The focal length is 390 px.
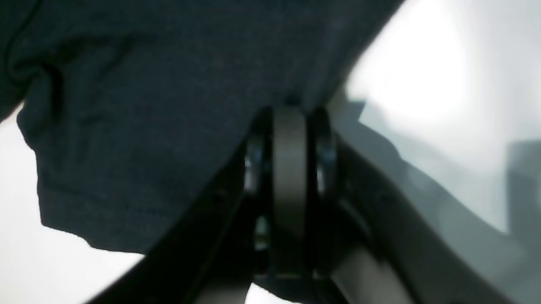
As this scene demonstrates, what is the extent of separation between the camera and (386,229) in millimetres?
72

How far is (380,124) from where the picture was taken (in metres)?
0.139

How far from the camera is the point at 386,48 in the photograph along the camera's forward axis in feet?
0.436

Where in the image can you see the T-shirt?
(166, 58)

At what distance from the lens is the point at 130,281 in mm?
64
